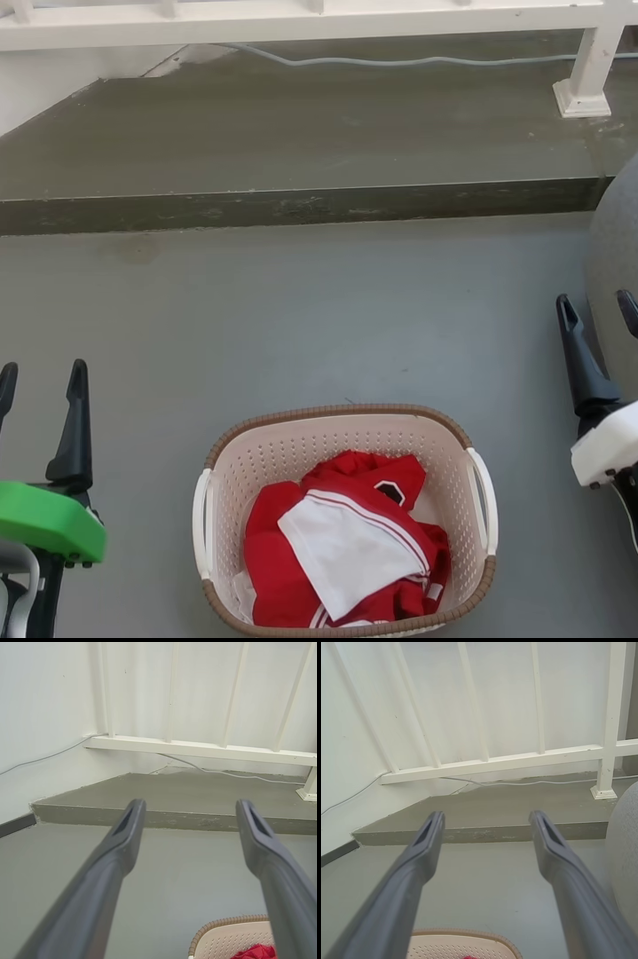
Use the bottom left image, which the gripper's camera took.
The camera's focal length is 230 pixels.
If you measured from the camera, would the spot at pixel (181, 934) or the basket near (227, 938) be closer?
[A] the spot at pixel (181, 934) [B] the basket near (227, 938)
[B]
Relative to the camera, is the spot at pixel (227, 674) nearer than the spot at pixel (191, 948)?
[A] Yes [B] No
[B]
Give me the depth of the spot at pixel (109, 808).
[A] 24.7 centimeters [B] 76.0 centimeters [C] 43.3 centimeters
[B]
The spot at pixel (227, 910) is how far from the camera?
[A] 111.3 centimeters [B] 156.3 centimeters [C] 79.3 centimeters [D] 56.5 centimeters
[D]
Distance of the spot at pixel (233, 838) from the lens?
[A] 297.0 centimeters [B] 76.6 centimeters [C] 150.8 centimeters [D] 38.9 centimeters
[B]
